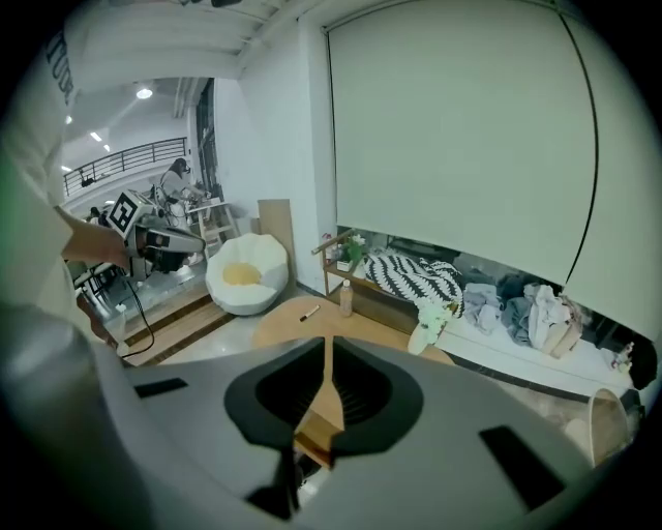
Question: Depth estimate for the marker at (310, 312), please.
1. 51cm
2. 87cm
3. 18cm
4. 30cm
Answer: 2. 87cm

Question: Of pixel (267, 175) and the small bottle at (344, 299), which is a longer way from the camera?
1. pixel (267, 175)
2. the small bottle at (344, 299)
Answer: 1. pixel (267, 175)

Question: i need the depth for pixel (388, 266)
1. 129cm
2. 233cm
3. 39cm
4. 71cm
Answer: 4. 71cm

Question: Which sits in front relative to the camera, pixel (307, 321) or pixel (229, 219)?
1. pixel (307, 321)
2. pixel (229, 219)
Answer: 1. pixel (307, 321)

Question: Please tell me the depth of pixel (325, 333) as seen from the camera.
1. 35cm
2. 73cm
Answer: 2. 73cm

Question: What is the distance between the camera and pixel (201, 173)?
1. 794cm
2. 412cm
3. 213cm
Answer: 2. 412cm

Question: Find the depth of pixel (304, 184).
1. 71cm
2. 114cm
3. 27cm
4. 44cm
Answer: 2. 114cm

